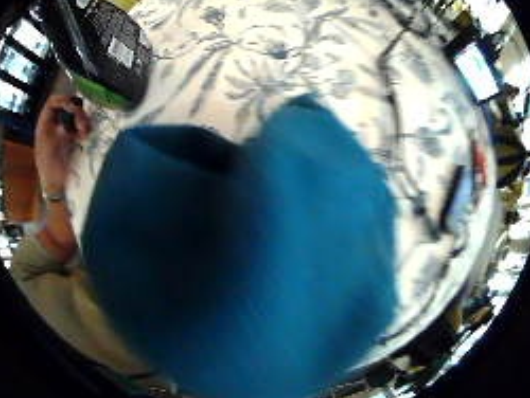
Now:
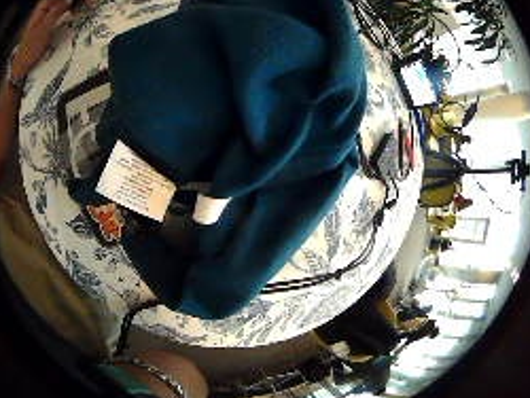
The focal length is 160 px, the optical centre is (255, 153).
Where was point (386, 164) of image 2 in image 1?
[457, 213]
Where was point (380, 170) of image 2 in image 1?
[449, 226]
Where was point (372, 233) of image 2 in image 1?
[433, 289]
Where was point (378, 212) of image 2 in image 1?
[442, 266]
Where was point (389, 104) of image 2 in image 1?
[457, 118]
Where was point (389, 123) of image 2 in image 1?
[460, 148]
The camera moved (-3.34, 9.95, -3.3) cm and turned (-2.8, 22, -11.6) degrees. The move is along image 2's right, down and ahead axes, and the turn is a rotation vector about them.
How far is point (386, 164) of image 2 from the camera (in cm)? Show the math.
Match in image 1: (457, 213)
Lens distortion: too large to triangulate
Depth ≈ 22.3 cm
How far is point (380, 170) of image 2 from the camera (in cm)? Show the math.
Match in image 1: (449, 226)
Lens distortion: too large to triangulate
Depth ≈ 21.3 cm
